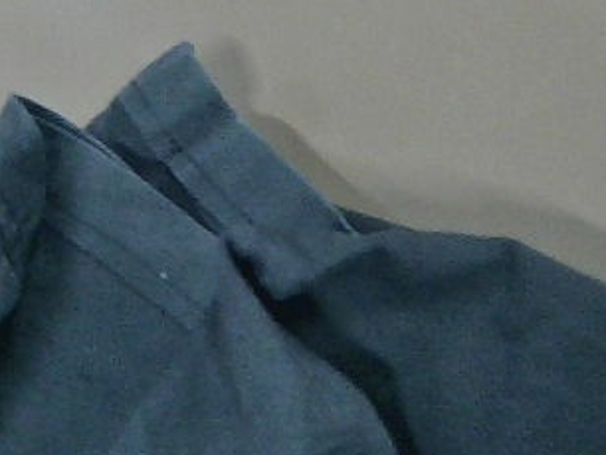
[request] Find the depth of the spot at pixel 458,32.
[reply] approximately 24 cm
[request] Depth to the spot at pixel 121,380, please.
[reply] approximately 22 cm
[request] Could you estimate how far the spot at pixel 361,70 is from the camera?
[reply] approximately 25 cm
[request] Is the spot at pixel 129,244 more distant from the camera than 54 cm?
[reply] nope
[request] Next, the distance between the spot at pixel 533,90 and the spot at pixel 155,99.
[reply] approximately 10 cm
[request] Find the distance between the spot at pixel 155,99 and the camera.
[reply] approximately 25 cm
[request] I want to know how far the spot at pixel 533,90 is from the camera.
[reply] approximately 22 cm
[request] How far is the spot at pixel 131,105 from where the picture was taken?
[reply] approximately 25 cm
